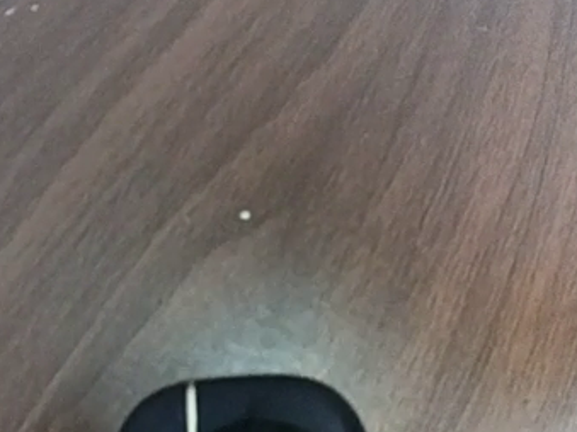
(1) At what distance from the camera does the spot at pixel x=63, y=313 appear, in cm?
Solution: 10.7 cm
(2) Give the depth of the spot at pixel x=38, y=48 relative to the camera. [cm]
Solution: 13.5 cm
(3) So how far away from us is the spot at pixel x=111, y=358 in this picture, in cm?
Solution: 10.4 cm
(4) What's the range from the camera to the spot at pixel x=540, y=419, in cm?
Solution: 10.8 cm
